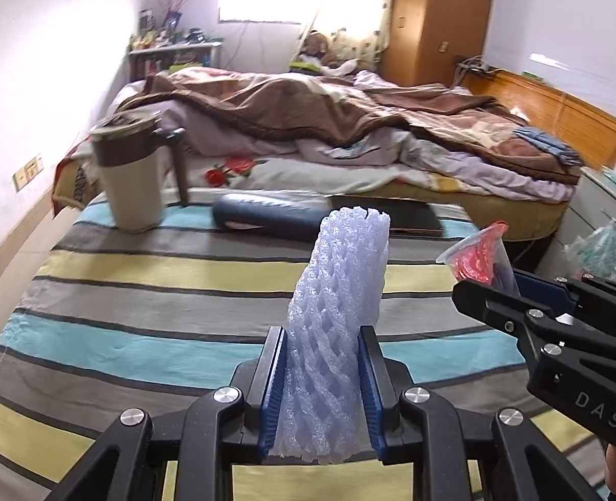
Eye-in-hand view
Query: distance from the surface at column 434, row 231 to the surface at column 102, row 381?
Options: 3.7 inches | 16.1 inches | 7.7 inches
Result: 16.1 inches
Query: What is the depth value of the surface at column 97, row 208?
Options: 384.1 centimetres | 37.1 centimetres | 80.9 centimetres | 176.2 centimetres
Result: 37.1 centimetres
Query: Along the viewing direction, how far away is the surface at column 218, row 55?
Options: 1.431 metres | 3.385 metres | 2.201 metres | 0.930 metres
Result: 2.201 metres
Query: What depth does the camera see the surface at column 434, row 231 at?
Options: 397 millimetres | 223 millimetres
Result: 397 millimetres
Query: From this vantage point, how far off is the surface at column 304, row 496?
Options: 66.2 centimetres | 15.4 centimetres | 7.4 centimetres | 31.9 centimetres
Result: 15.4 centimetres
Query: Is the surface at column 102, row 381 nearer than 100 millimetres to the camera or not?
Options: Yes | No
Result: No
